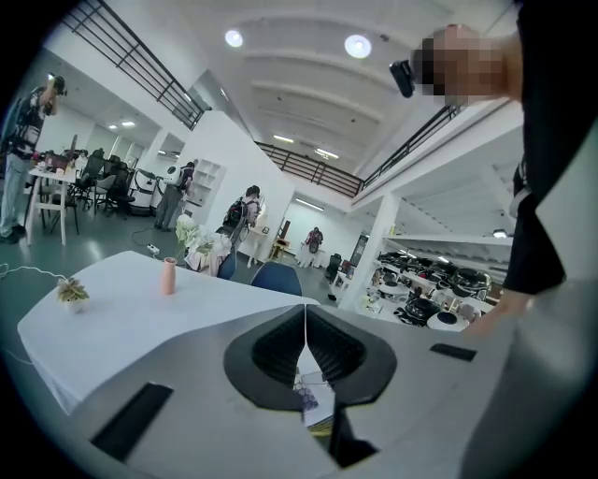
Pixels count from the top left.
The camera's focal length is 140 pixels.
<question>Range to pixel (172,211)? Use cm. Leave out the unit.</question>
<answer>233</answer>
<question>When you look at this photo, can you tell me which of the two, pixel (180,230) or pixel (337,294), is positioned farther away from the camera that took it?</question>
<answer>pixel (337,294)</answer>
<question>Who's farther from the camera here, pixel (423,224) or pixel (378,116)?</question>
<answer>pixel (378,116)</answer>
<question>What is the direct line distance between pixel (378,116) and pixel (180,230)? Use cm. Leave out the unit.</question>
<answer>613</answer>
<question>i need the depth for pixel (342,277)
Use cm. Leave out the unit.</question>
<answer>320</answer>
